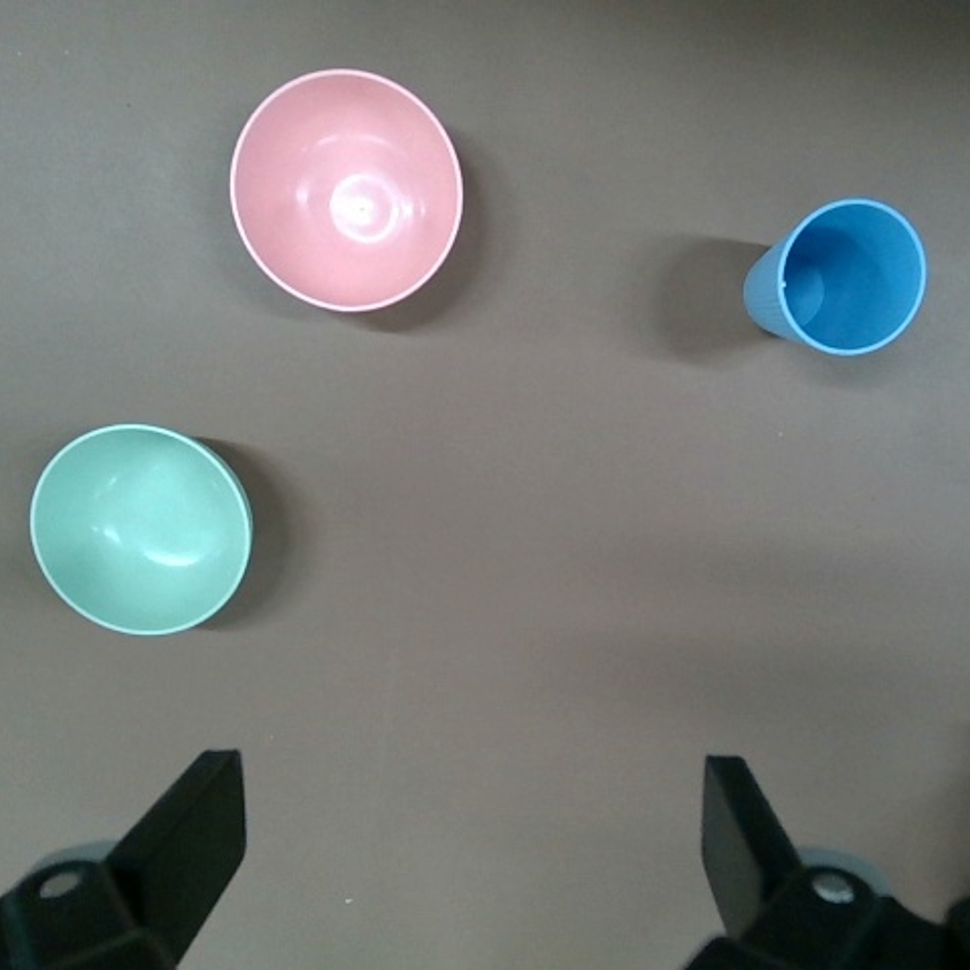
(1) For the blue cup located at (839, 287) to be kept by the crop, which half of the frame should be trimmed off, right or left?
Solution: left
(2) Would pushing the blue cup toward the gripper mean moving it leftward in the camera's view?
Solution: yes
